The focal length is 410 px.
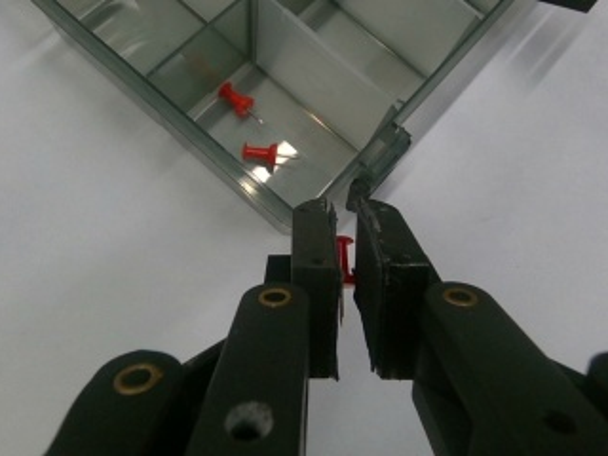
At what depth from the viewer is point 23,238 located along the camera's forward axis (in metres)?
0.149

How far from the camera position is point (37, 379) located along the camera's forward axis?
14.0cm

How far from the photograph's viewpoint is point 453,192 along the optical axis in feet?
0.576

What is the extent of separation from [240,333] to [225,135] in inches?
4.60

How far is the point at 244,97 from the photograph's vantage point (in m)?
0.165

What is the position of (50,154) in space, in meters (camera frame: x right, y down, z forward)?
(-0.097, -0.028, 0.156)

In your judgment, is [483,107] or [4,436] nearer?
[4,436]

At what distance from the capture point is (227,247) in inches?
6.20

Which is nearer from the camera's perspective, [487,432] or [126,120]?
[487,432]

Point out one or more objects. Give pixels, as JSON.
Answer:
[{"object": "red pushpin", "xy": [344, 259]}]

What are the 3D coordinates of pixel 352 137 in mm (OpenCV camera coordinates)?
(19, -36, 165)

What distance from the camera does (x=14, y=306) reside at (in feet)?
0.472

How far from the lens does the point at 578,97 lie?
19.5cm

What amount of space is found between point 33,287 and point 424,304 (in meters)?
0.139

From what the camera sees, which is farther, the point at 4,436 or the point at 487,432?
the point at 4,436

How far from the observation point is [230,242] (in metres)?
0.158

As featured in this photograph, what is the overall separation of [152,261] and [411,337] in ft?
0.350

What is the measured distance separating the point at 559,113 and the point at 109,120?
19.8cm
